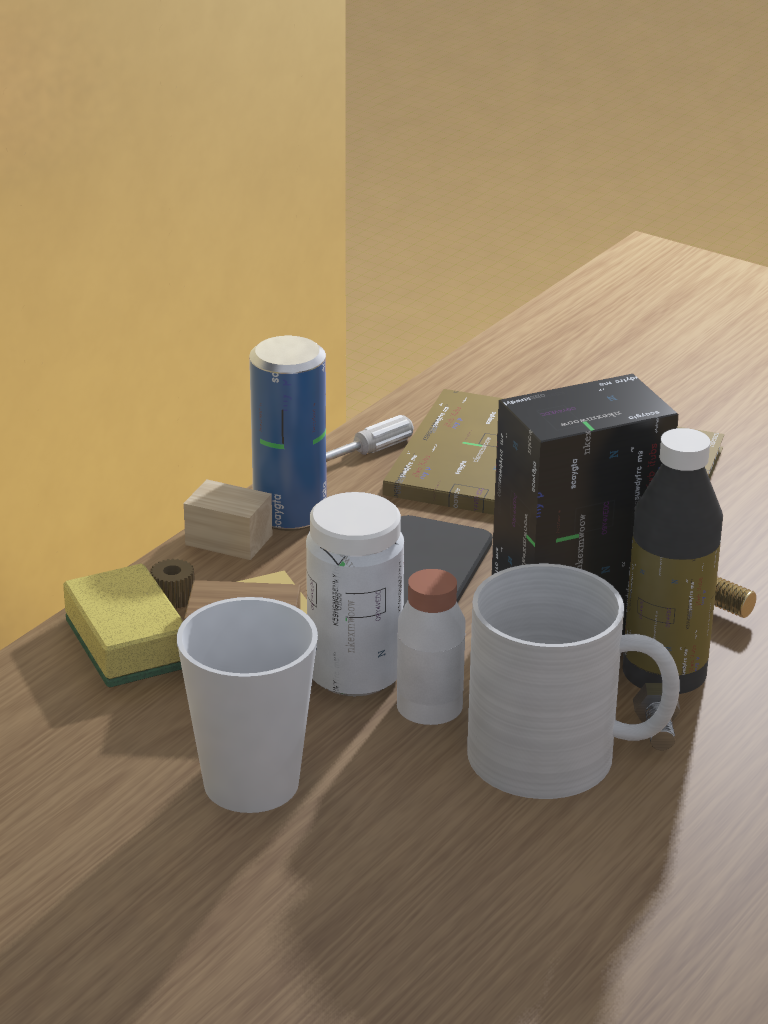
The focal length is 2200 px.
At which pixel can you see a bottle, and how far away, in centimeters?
(675, 562), 135.9 centimeters

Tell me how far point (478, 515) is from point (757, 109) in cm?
267.6

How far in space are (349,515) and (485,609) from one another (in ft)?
0.35

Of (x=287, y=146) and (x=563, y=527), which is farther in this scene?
(x=287, y=146)

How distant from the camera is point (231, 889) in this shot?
124.6 cm

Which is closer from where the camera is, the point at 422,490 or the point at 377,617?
the point at 377,617

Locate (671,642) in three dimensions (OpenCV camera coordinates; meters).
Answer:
(0.182, 0.083, 1.390)

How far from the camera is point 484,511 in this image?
160.2 centimetres

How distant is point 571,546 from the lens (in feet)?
4.57

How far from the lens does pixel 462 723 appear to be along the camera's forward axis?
1382 millimetres

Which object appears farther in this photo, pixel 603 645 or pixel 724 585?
pixel 724 585

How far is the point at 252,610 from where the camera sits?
130.9cm

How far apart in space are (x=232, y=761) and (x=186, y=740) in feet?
0.30

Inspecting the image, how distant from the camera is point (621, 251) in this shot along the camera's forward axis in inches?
78.77

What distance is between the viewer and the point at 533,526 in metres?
1.38

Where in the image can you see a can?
[289,427]

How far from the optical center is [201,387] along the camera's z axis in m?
2.14

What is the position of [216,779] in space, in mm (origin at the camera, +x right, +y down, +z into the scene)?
(-99, 158, 1297)

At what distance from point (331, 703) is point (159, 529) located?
0.78 meters
